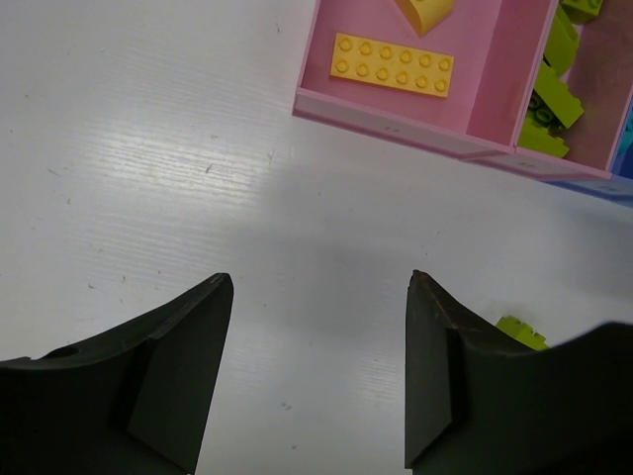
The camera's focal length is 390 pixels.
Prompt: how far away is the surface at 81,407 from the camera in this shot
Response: 6.1 cm

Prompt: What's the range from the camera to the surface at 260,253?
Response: 32.1 cm

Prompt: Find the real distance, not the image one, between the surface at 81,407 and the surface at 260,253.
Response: 26.1 cm

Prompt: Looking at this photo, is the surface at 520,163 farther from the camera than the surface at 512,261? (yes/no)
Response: no

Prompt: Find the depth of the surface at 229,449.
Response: 33.9 cm

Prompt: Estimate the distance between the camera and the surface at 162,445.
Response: 9.1 cm

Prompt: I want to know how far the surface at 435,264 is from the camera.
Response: 33.8 cm

